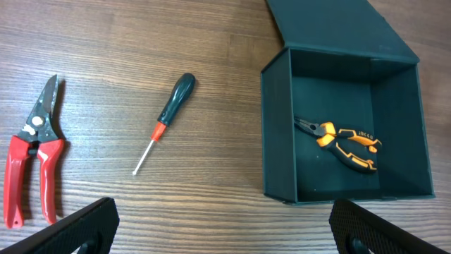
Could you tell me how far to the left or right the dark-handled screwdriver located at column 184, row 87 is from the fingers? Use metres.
left: 0.053
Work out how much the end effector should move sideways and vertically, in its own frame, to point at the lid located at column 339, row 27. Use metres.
right: 0.156; up: 0.059
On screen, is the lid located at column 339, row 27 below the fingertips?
no
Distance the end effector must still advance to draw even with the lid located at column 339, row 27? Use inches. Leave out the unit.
10.6
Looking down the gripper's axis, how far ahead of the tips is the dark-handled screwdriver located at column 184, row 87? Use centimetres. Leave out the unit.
21.5
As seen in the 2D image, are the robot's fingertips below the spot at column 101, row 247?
no
